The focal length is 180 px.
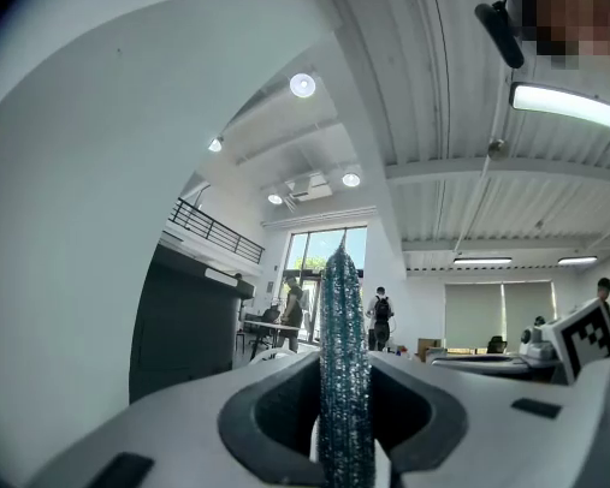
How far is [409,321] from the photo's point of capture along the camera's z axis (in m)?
4.004

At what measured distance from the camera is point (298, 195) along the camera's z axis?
601.9 cm

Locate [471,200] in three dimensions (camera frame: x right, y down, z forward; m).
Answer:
(2.171, -0.650, 1.786)

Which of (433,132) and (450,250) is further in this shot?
(450,250)

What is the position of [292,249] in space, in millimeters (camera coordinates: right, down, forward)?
(-482, 212, 7240)

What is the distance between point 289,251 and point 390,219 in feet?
17.148

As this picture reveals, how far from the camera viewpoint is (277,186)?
6626 millimetres

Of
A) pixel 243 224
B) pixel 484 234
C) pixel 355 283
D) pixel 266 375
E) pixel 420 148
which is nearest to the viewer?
pixel 266 375

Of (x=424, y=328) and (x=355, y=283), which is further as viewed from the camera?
(x=424, y=328)

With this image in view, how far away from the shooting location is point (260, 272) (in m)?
7.251

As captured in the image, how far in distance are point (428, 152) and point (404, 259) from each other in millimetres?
3029

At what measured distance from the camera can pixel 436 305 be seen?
12.507ft

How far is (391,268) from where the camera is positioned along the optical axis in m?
4.766

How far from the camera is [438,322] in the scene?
3599 millimetres

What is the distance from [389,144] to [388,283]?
4071mm

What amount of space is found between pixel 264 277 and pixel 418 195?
6.105m

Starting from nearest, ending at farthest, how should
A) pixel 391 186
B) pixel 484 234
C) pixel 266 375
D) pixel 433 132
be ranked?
1. pixel 266 375
2. pixel 433 132
3. pixel 391 186
4. pixel 484 234

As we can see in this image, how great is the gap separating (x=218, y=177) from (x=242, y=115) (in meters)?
2.077

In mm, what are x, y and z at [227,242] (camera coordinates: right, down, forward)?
(-2765, -88, 6431)

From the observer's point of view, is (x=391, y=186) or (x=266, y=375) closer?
(x=266, y=375)

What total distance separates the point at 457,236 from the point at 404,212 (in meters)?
1.268

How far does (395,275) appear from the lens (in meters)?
4.671

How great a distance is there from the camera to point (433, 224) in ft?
8.362
